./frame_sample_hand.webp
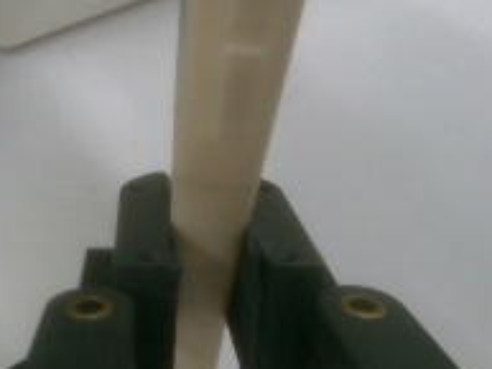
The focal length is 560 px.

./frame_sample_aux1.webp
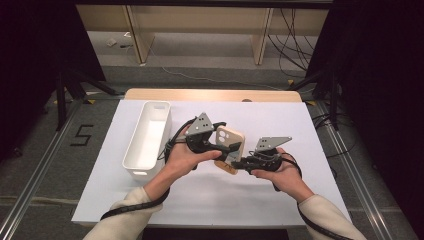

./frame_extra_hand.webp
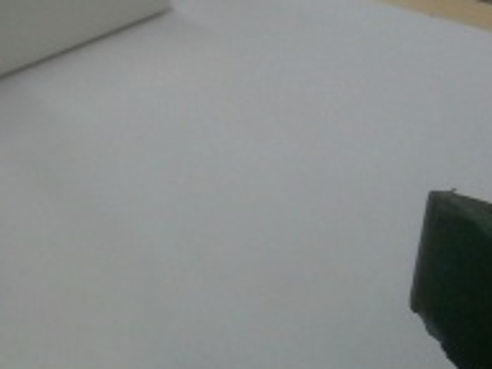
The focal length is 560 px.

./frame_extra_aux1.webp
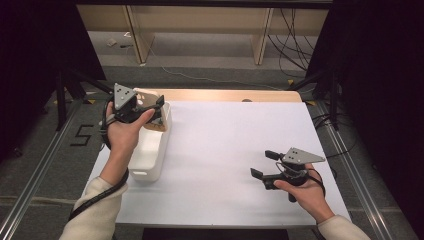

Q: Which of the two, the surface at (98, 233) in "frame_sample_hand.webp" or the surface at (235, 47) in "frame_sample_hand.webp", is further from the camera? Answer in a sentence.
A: Measured from the camera, the farther of the surface at (98, 233) in "frame_sample_hand.webp" and the surface at (235, 47) in "frame_sample_hand.webp" is the surface at (98, 233) in "frame_sample_hand.webp".
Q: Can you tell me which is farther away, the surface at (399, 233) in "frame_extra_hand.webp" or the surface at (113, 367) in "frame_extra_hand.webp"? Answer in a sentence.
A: Measured from the camera, the farther of the surface at (399, 233) in "frame_extra_hand.webp" and the surface at (113, 367) in "frame_extra_hand.webp" is the surface at (399, 233) in "frame_extra_hand.webp".
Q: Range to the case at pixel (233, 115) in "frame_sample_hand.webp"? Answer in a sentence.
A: The depth of the case at pixel (233, 115) in "frame_sample_hand.webp" is 0.073 m.
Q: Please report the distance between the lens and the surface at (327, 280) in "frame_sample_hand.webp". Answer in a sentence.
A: From the lens, the surface at (327, 280) in "frame_sample_hand.webp" is about 0.079 m away.
